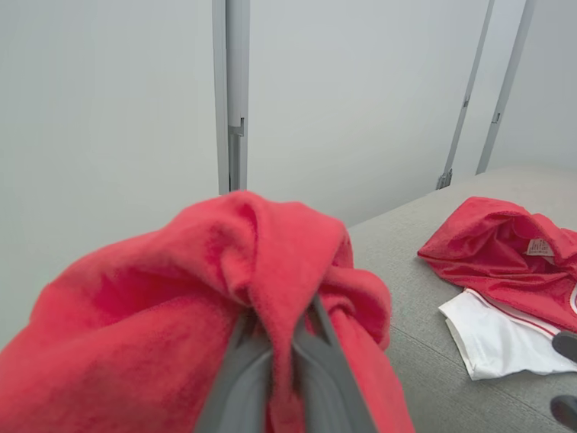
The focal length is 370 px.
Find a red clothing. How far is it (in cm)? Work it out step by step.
Location: (497, 250)
Opposite edges: (506, 303), (542, 216)
Apparent size = √((542 - 506)² + (303 - 216)²) = 94 px
Real size ≈ 10.4 cm
Distance from the camera = focal length × real size / apparent size = 370 × 10.4 / 94 = 40.9 cm
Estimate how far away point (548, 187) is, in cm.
84.9
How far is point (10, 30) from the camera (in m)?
0.393
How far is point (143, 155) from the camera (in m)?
0.565
